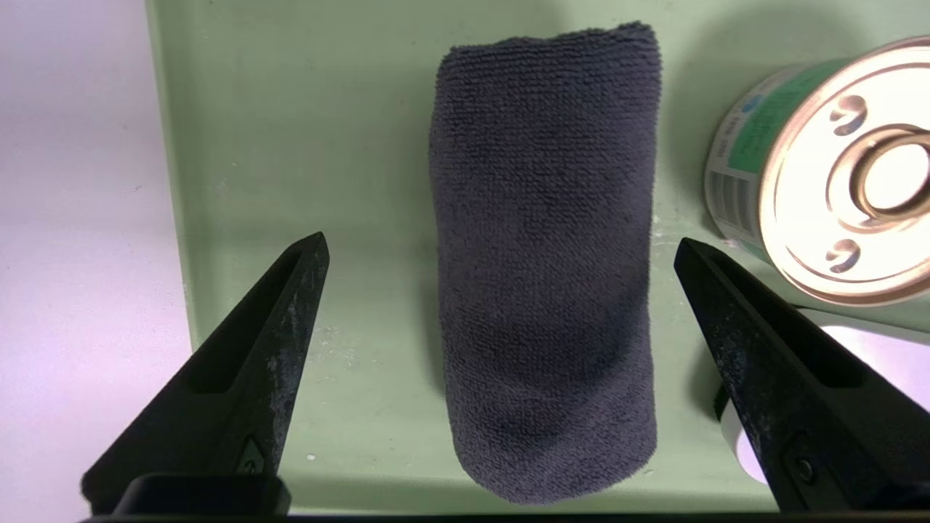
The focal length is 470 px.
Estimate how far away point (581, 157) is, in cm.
10.1
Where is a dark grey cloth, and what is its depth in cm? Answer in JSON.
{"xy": [543, 133], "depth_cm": 10.1}
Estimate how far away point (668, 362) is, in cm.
17.1
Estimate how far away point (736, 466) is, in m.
0.186
